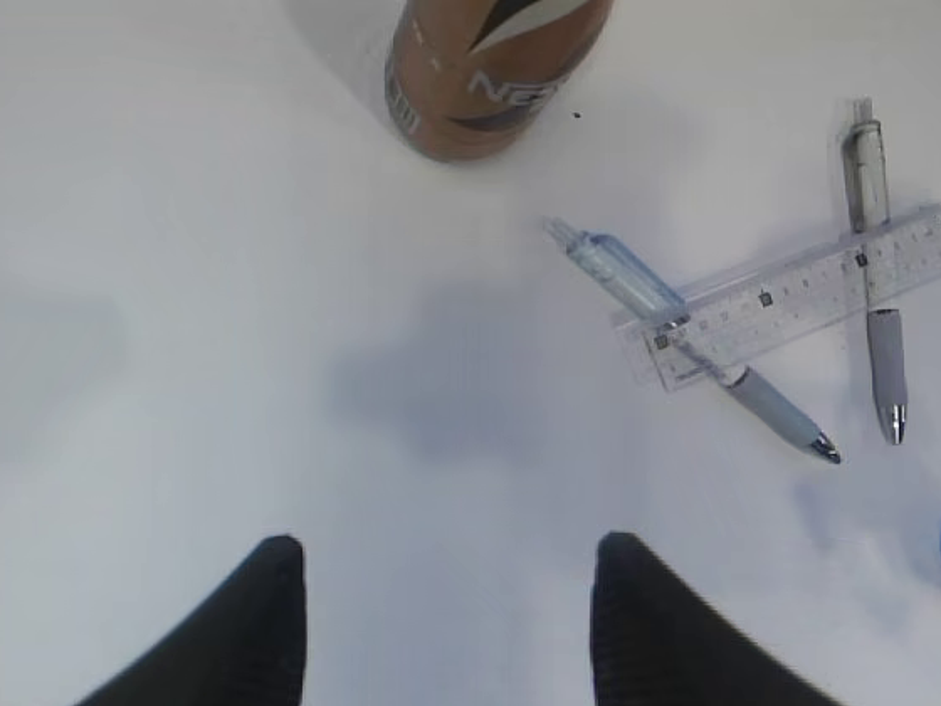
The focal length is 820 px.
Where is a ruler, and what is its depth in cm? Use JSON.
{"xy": [750, 311], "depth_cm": 32.7}
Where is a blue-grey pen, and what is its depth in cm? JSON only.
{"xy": [605, 259], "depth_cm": 31.6}
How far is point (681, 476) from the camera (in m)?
0.32
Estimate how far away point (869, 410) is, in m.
0.35
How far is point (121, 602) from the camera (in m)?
0.27
